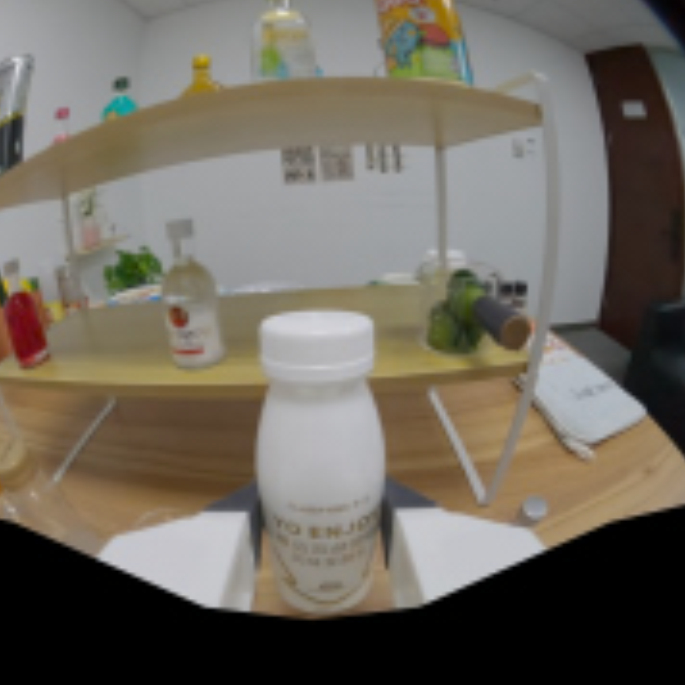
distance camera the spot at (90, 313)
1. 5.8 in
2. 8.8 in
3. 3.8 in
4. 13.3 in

4. 13.3 in

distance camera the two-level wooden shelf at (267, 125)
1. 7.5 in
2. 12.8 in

1. 7.5 in

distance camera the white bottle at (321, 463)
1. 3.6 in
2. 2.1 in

1. 3.6 in

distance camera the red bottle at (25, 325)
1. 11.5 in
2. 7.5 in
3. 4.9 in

2. 7.5 in

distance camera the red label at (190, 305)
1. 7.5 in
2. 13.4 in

1. 7.5 in

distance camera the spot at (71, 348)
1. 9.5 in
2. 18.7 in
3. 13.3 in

1. 9.5 in

